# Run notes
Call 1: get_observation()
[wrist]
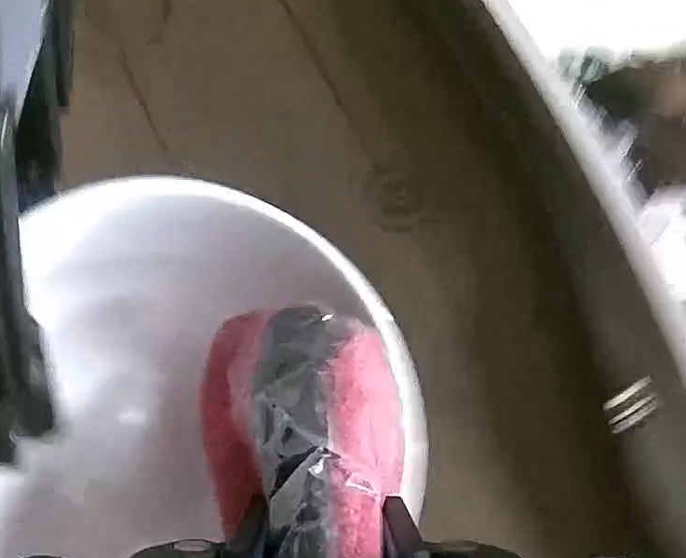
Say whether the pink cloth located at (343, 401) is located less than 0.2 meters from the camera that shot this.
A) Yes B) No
A)
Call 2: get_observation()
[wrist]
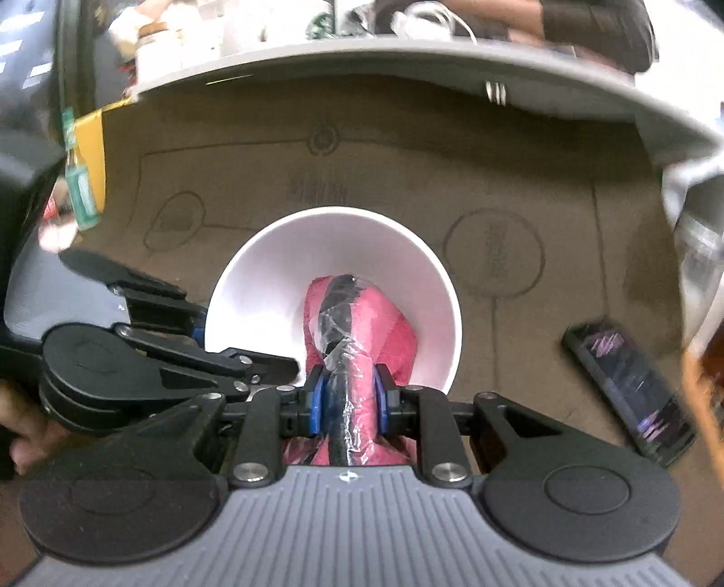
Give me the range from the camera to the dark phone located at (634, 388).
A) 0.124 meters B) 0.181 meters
B)
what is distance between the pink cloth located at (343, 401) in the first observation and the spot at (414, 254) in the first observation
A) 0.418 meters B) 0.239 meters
B)
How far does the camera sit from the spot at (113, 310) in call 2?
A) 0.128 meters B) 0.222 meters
A)
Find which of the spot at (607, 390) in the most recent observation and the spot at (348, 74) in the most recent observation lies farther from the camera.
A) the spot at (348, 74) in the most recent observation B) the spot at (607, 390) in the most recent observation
A)
